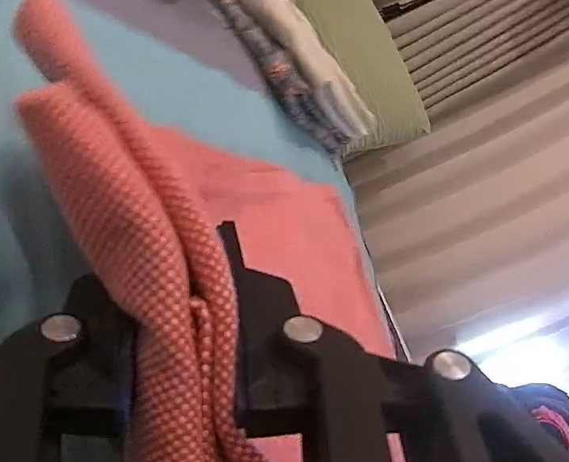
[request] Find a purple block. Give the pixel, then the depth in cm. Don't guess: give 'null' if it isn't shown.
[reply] null
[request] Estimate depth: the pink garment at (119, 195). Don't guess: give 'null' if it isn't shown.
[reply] 9 cm
